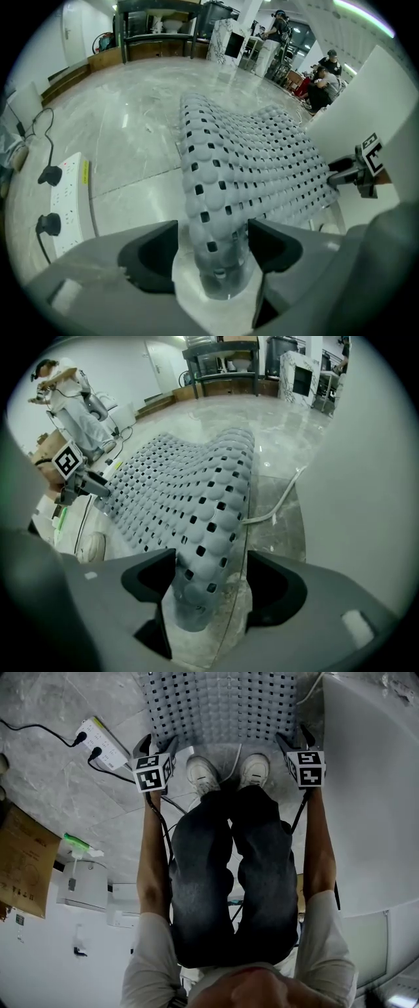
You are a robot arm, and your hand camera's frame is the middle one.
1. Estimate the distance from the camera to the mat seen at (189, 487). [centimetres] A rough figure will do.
Depth: 13 centimetres.
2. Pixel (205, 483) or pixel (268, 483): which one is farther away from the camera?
Pixel (268, 483), it's more distant.
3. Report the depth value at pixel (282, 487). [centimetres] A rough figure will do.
18 centimetres from the camera.
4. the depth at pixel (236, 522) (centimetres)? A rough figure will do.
Around 11 centimetres.
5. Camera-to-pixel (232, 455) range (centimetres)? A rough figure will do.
It's roughly 13 centimetres from the lens.
